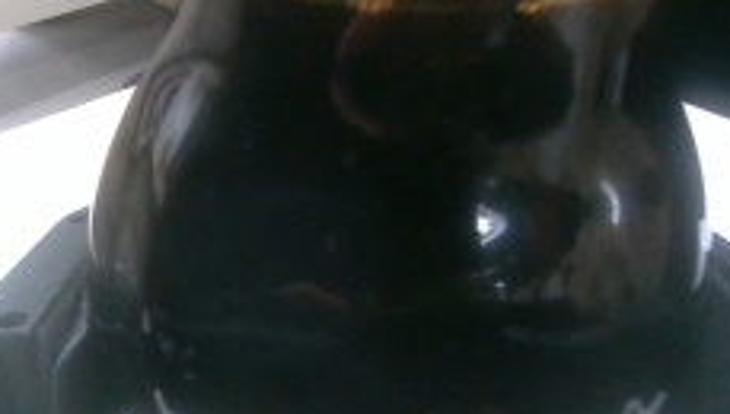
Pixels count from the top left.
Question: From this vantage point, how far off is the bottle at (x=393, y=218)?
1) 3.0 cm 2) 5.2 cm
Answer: 2

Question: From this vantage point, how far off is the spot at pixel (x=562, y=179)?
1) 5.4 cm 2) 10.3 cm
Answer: 1

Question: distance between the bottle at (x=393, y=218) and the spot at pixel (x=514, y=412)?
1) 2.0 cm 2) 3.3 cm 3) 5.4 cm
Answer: 1

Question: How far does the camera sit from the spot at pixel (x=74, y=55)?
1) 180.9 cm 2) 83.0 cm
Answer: 1

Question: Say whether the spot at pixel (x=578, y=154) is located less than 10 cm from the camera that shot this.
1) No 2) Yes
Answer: 2

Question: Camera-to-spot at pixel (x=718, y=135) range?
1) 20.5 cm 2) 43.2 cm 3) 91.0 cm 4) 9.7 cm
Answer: 2

